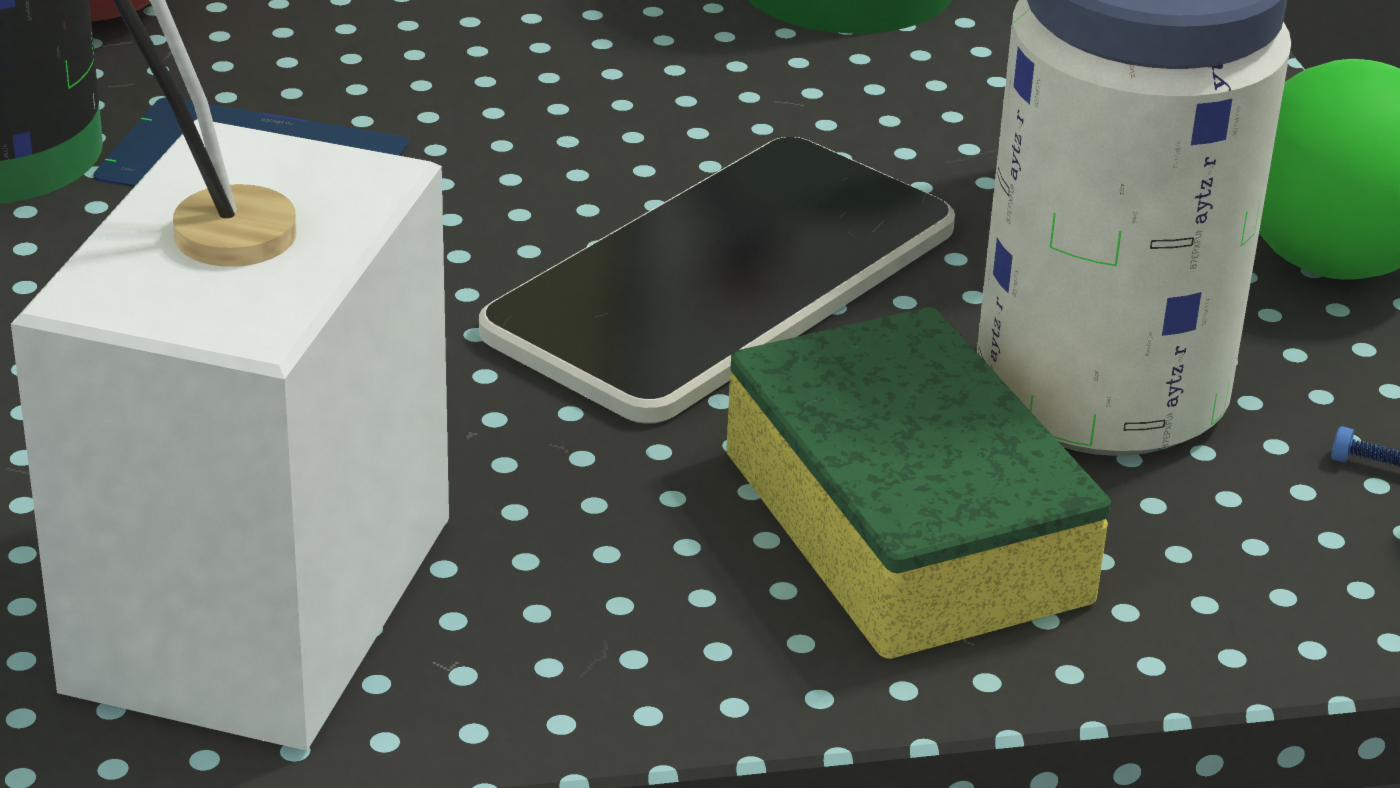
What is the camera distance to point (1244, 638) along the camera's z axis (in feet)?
2.377

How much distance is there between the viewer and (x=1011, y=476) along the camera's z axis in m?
0.720

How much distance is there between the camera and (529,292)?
82.9 centimetres

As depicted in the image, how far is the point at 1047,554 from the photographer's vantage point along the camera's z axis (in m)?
0.713

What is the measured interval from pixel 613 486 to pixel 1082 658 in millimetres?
136

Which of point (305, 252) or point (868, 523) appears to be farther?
point (868, 523)

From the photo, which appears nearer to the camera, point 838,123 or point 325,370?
point 325,370

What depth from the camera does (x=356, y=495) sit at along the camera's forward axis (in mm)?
675

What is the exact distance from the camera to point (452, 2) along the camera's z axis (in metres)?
0.993

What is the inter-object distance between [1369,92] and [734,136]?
0.674 feet

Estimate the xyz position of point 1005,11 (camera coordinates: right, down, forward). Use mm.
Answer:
(107, -133, 1001)

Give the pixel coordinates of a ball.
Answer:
(1337, 171)

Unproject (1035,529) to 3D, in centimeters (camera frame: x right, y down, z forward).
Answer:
(8.3, 3.3, 70.7)

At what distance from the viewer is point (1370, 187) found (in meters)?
0.822

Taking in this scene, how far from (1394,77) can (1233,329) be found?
0.369ft

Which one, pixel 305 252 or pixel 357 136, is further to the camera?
pixel 357 136

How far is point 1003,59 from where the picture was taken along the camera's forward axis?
97.2cm

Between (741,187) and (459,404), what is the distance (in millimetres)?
134
